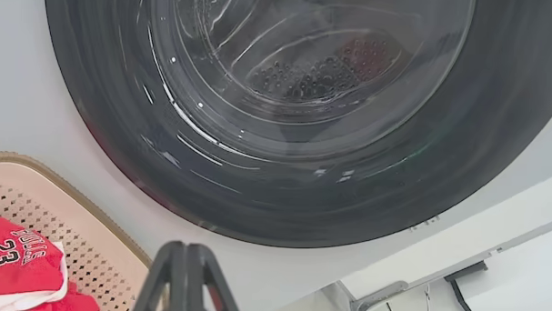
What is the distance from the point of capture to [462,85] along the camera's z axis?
454mm

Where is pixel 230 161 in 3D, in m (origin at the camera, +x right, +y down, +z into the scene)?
(-0.049, 0.006, 0.486)

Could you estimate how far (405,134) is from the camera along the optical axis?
1.558 feet

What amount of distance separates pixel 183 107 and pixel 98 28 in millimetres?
114

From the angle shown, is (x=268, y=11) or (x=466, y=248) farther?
(x=466, y=248)

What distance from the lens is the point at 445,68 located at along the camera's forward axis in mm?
456

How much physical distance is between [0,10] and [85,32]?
10.7 centimetres

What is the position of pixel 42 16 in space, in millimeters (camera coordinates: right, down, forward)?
(-240, -146, 444)

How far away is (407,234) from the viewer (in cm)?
51.0

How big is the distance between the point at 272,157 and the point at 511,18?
0.24 metres

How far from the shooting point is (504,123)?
44.9 centimetres

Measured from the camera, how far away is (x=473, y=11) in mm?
436

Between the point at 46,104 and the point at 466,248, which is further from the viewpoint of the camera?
the point at 466,248

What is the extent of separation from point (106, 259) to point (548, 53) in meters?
0.51

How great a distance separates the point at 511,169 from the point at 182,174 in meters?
0.34

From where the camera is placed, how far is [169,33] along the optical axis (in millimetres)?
453

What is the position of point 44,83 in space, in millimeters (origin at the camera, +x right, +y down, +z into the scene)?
(-258, -84, 475)

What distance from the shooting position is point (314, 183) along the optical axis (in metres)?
0.49

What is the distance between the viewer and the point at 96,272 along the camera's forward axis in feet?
1.78

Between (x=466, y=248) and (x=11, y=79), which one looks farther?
(x=466, y=248)

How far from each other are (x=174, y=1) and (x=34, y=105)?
0.659 feet
